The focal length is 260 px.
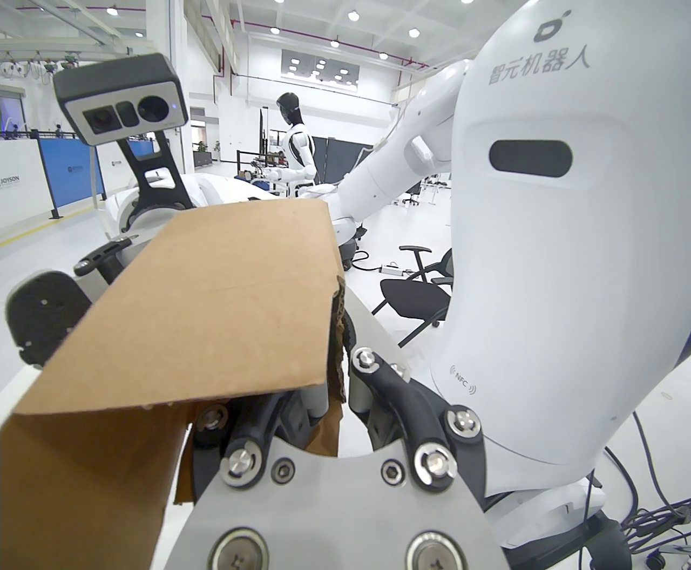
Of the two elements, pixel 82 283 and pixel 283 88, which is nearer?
pixel 82 283

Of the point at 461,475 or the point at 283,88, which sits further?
the point at 283,88

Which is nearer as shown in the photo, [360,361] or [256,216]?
[360,361]

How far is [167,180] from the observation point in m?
0.222

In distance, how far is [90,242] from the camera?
8.845 ft

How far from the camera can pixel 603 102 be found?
0.131 m

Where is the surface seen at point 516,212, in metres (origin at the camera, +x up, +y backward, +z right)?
(0.064, -0.205, 0.147)

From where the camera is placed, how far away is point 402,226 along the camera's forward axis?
503.5cm

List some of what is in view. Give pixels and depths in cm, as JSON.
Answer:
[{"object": "office chair", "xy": [421, 296], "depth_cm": 157.4}]

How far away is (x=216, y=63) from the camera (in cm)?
575.0

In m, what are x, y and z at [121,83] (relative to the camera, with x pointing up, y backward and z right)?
(0.115, -0.130, -0.119)

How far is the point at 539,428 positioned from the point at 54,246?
12.754 feet

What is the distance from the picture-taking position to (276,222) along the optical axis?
11.6 cm

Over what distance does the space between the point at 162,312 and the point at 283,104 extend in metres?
2.711

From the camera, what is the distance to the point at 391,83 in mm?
6383

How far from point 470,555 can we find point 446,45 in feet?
25.337

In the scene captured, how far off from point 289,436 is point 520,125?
9.62 inches

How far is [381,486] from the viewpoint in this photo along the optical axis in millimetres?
57
